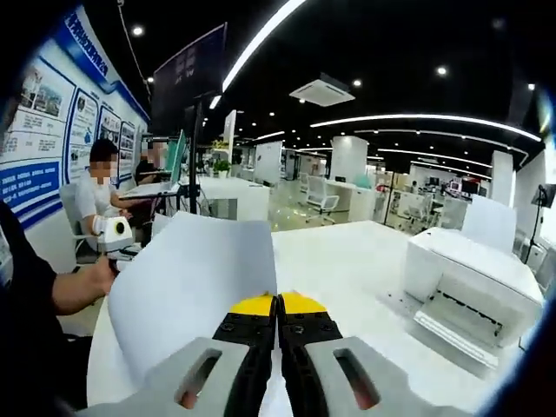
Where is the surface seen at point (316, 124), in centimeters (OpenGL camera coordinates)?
(112.9, 248.7, -475.2)

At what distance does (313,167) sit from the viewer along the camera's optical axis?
17.208 ft

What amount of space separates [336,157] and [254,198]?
4058mm

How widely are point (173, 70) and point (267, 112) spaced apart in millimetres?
4670

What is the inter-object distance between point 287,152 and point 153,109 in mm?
4662

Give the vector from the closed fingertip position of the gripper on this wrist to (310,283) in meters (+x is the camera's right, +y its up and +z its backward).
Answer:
(0.067, -0.115, -0.276)

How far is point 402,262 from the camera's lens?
0.500 meters

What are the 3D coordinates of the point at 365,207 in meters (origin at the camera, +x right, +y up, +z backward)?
(1.727, 0.082, -3.305)

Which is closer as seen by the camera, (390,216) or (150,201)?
(150,201)

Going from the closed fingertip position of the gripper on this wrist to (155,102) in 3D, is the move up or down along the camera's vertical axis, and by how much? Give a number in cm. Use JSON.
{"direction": "up", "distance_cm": 67.8}

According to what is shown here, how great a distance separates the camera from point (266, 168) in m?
2.777

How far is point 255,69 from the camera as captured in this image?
2.575 m

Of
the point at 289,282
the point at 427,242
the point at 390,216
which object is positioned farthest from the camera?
the point at 390,216

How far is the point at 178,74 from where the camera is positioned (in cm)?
58.4

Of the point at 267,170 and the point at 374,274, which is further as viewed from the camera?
the point at 267,170

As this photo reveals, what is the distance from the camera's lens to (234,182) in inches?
101.82

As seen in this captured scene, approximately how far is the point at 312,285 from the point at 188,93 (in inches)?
32.72

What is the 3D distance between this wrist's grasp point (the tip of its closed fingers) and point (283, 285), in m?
0.289

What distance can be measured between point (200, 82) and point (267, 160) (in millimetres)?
2219

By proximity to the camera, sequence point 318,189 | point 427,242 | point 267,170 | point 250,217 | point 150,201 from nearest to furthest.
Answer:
point 427,242, point 150,201, point 250,217, point 267,170, point 318,189

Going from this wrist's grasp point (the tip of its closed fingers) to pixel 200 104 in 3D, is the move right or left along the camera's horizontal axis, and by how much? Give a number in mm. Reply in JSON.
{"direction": "left", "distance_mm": 375}

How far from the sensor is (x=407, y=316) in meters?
0.263

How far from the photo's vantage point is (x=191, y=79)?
1.834 feet

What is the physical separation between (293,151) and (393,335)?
209.71 inches

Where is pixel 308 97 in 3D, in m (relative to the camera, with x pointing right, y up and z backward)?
(0.613, 2.210, -3.030)

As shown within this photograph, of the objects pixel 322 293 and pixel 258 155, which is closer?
pixel 322 293

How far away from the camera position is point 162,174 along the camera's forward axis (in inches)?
50.21
